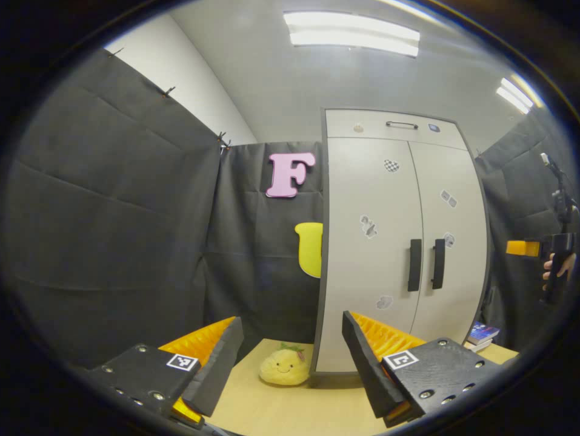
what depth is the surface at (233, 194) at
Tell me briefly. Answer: Looking through the camera, the surface at (233, 194) is about 41.8 inches away.
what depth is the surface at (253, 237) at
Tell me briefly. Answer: Looking through the camera, the surface at (253, 237) is about 39.8 inches away.
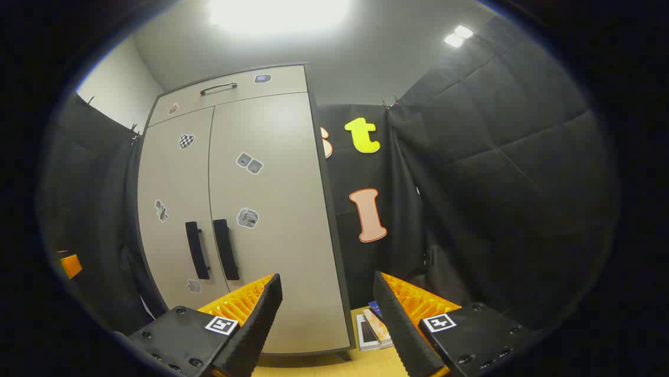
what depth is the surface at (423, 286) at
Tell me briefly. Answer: Looking through the camera, the surface at (423, 286) is about 34.2 inches away.
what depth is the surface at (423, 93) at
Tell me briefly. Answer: Looking through the camera, the surface at (423, 93) is about 33.4 inches away.
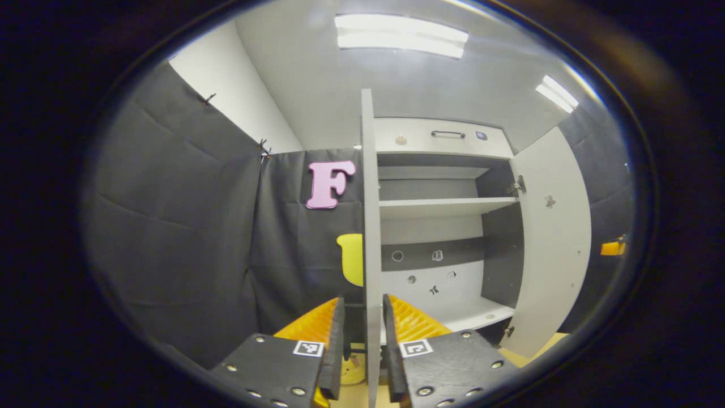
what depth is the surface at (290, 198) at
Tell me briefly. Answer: Looking through the camera, the surface at (290, 198) is about 26.3 inches away.
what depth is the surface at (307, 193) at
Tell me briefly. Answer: Looking through the camera, the surface at (307, 193) is about 26.5 inches away.
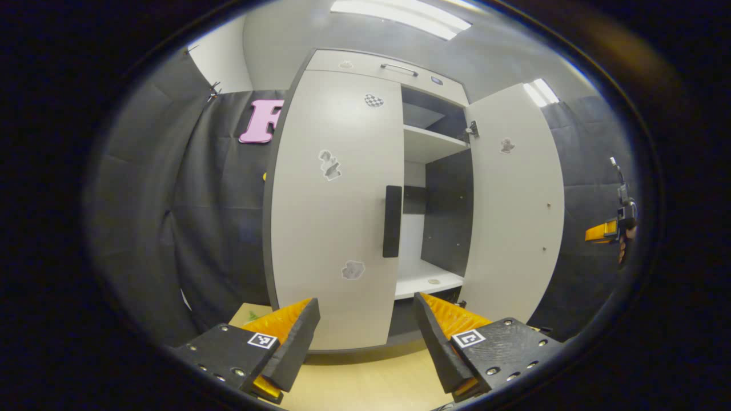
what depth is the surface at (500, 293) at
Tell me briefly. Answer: Looking through the camera, the surface at (500, 293) is about 12.2 inches away.
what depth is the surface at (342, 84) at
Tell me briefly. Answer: Looking through the camera, the surface at (342, 84) is about 13.1 inches away.
